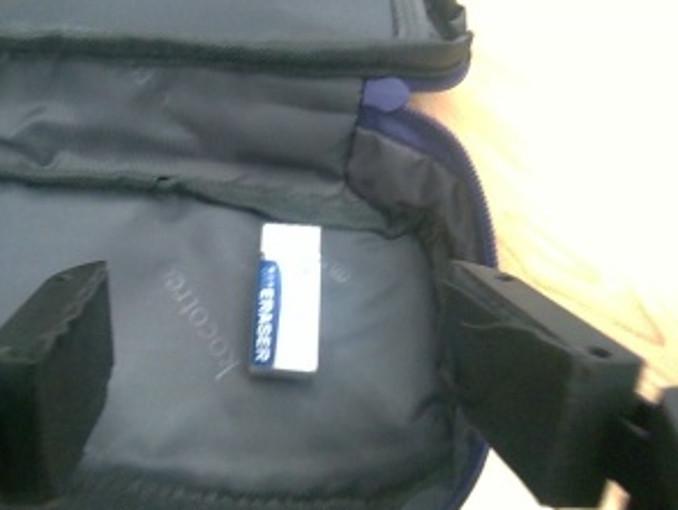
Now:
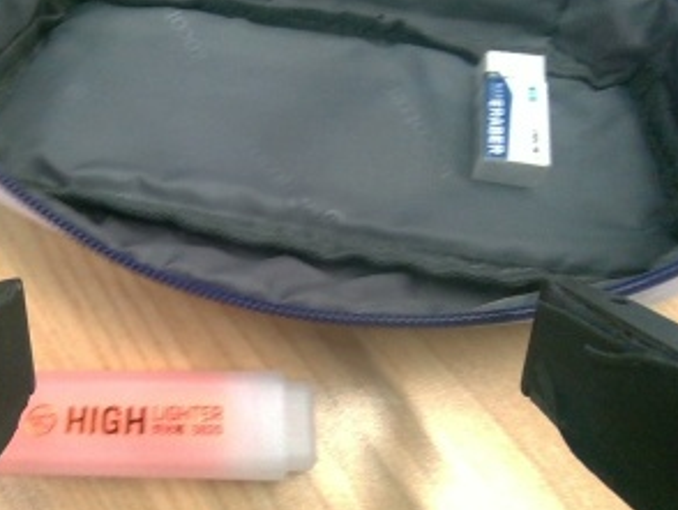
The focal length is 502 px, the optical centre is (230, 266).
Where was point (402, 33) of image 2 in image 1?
[185, 193]
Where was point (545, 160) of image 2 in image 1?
[313, 363]
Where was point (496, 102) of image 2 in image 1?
[267, 293]
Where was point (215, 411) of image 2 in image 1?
out of view
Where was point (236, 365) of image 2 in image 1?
out of view
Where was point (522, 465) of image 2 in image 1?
out of view
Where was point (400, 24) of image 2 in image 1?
[180, 186]
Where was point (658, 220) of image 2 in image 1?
[432, 412]
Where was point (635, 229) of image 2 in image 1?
[409, 426]
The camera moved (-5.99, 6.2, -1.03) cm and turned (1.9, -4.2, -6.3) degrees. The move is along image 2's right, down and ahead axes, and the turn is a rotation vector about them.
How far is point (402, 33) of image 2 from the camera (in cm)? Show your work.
Match in image 1: (185, 193)
Lens distortion: small
Corrected for the turn = (185, 193) rotated by (-1.9, 4.2, 6.3) degrees = (229, 208)
Disparity in y = 208 - 33 = 175 px
Pixels from centre = 208 - 266 = -58 px
Depth = (focal length * move down - pixels from centre * move ahead) / disparity = (502 * 6.2 - (-58) * (-1.03)) / 175 = (3112.4 - 59.74) / 175 = 3052.66 / 175 = 17.4 cm
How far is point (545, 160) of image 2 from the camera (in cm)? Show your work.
Match in image 1: (313, 363)
Lens distortion: small
Corrected for the turn = (313, 363) rotated by (-1.9, 4.2, 6.3) degrees = (340, 393)
Disparity in y = 393 - 160 = 233 px
Pixels from centre = 393 - 266 = 127 px
Depth = (focal length * move down - pixels from centre * move ahead) / disparity = (502 * 6.2 - 127 * (-1.03)) / 233 = (3112.4 - (-130.81)) / 233 = 3243.21 / 233 = 13.9 cm
